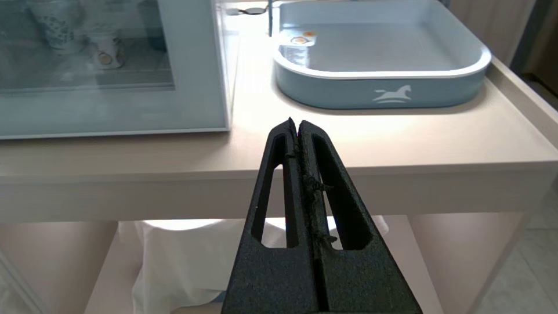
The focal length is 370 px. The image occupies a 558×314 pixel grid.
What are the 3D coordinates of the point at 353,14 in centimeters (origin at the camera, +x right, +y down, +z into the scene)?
(15.8, -30.5, 81.2)

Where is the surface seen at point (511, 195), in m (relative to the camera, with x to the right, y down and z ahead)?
(0.325, 0.054, 0.537)

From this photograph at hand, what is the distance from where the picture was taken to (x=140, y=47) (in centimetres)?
43.7

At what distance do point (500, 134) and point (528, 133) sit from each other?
40 millimetres

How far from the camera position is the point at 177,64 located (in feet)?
1.480

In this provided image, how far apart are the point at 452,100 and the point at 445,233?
1.192 feet

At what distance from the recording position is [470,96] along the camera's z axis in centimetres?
58.3

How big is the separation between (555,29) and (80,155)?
2.577m

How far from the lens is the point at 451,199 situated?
52.8 centimetres

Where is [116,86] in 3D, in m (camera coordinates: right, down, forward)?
(-0.204, -0.088, 0.467)

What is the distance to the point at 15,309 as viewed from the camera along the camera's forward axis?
0.778 meters

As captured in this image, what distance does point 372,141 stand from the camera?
516mm

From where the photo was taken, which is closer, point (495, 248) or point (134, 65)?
point (134, 65)

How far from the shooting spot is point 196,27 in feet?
1.389

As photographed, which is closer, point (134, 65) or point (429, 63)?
point (134, 65)

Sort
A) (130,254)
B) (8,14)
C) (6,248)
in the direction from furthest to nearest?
1. (130,254)
2. (6,248)
3. (8,14)

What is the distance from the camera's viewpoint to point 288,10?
2.643 ft

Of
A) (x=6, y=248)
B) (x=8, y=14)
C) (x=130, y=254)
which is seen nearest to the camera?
(x=8, y=14)

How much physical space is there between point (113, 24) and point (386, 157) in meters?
0.366

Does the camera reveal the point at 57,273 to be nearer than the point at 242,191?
No

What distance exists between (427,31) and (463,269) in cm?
48.3

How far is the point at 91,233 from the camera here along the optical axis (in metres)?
0.875

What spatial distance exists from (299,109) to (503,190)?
0.305m
